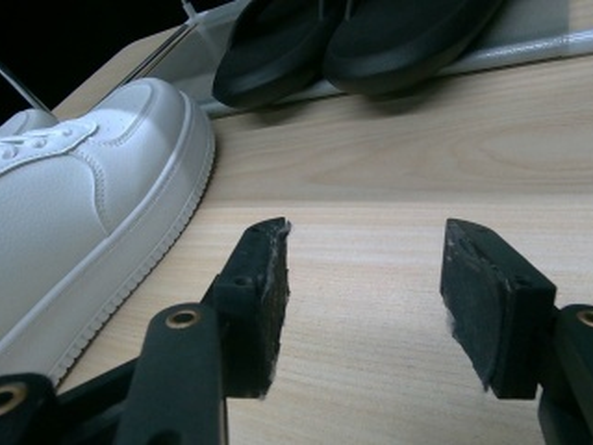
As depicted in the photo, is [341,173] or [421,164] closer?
[421,164]

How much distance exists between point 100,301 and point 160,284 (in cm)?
2.9

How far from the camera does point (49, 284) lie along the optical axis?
0.195 metres

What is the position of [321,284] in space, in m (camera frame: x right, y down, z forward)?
(0.011, 0.027, 0.173)

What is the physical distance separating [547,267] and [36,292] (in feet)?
0.700

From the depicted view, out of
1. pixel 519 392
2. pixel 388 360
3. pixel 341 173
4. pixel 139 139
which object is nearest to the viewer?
pixel 519 392

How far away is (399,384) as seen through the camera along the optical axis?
0.131 meters

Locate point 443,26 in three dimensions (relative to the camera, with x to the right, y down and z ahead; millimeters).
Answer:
(73, -97, 193)

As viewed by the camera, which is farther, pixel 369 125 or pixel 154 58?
pixel 154 58

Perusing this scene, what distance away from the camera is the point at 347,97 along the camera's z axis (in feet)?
0.864

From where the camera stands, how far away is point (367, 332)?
148mm

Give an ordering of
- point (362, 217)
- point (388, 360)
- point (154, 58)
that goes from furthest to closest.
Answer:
point (154, 58) > point (362, 217) > point (388, 360)

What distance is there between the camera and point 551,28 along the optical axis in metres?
0.207

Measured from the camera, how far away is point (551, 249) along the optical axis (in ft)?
0.447

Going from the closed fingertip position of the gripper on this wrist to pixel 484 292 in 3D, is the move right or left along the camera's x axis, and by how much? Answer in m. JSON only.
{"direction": "right", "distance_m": 0.018}

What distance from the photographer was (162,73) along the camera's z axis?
18.10 inches

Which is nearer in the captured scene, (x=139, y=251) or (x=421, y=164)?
(x=421, y=164)

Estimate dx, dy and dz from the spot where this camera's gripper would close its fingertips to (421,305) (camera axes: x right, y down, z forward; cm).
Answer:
(2.8, 2.2, 3.4)

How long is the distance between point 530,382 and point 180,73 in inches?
17.18

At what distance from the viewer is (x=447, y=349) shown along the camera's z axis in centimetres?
13.1

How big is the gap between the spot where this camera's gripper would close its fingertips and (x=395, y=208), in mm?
77

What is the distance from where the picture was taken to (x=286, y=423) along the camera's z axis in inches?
5.50

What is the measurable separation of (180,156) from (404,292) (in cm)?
16.3

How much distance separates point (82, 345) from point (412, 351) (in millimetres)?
165

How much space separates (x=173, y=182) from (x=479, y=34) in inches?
7.86

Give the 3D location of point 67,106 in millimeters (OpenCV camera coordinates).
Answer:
(-309, -158, 572)

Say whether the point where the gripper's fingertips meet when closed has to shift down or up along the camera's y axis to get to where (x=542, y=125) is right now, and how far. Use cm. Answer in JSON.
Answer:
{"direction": "up", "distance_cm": 5.3}
